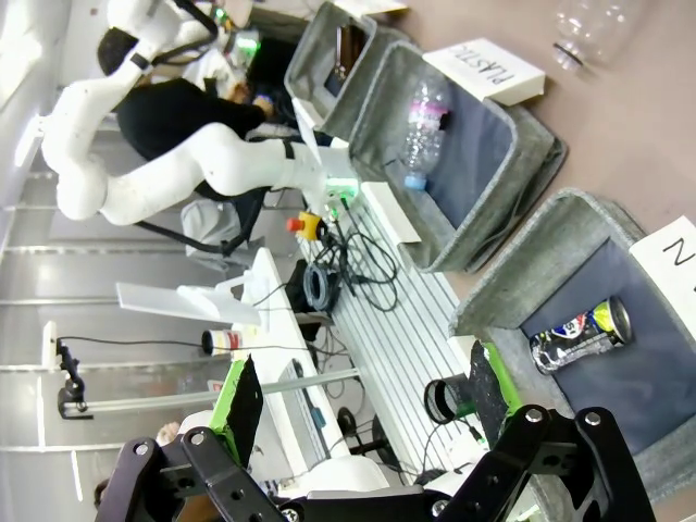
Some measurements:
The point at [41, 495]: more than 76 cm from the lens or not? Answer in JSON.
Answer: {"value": true}
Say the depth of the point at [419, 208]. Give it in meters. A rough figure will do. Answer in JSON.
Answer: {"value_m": 0.59}
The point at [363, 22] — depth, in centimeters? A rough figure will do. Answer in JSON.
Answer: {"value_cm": 60}
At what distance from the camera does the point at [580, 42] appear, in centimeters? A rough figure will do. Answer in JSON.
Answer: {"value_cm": 32}
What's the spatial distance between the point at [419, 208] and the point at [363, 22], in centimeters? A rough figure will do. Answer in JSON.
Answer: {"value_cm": 35}
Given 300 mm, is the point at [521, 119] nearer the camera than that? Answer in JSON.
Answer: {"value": false}
